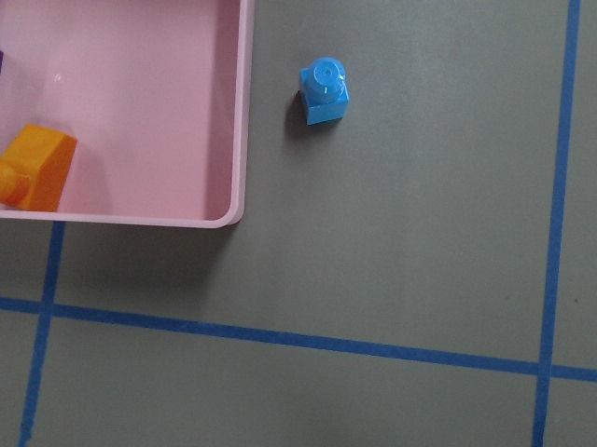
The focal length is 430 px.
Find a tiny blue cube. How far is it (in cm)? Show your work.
Pixel: (324, 88)
Endpoints: (301, 94), (346, 84)
Span in the image = sqrt((346 - 301)^2 + (94 - 84)^2) = 46 px
Real span: about 3.3 cm
Distance from the camera = focal length * real span / span in the image = 430 * 3.3 / 46 = 30.8 cm
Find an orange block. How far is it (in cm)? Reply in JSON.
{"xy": [35, 160], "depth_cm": 31.0}
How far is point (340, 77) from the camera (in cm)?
30.1
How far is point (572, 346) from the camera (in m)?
0.34
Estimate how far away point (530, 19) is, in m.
0.36
